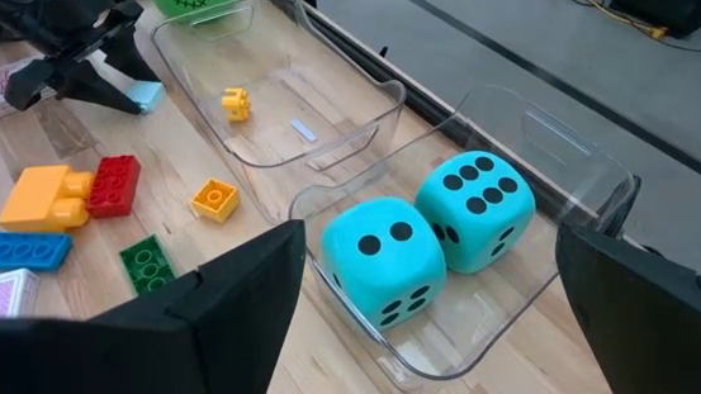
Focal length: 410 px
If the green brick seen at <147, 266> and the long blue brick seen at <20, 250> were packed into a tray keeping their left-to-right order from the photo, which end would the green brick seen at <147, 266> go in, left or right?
Right.
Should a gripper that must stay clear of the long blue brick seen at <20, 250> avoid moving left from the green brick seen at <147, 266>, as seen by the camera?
Yes.
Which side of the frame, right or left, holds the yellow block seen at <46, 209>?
Left.
